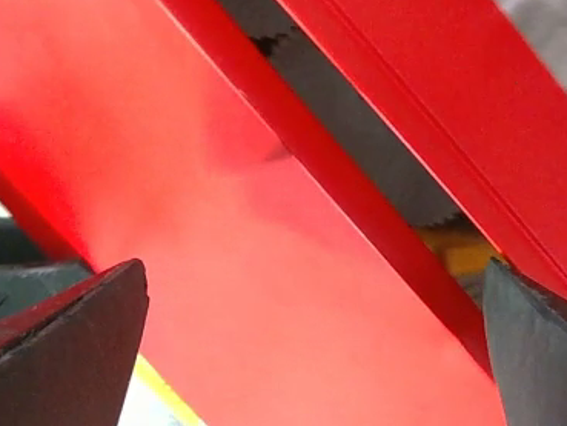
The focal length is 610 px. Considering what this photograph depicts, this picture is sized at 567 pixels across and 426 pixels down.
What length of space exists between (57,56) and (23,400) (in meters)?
0.116

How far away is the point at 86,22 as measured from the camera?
0.162m

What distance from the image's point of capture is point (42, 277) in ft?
0.889

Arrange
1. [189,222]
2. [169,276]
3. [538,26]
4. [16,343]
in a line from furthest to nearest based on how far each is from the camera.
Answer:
1. [169,276]
2. [189,222]
3. [538,26]
4. [16,343]

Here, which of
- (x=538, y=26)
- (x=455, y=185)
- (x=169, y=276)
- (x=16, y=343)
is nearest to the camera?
(x=16, y=343)

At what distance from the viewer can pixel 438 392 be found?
0.169 metres

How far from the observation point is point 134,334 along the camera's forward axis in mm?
146

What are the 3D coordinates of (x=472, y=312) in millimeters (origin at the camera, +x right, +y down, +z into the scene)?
(49, 26, 153)

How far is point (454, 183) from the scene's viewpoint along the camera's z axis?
134 millimetres

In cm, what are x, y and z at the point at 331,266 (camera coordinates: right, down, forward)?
(1.3, 1.4, 15.8)

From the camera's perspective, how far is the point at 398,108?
0.131m

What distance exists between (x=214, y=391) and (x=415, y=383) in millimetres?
126

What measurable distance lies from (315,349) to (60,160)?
11.6 cm

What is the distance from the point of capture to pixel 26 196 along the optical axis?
0.272m

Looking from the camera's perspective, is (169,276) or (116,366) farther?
(169,276)

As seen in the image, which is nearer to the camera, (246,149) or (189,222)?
(246,149)

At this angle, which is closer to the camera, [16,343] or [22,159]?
[16,343]

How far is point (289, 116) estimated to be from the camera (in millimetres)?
141

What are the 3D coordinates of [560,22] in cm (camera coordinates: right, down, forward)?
(7.6, -5.2, 15.8)

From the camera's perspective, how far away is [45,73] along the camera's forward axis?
194 millimetres

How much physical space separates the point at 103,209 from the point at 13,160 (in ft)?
0.176

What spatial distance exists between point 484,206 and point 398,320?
0.039 meters

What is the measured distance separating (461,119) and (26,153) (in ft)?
0.571
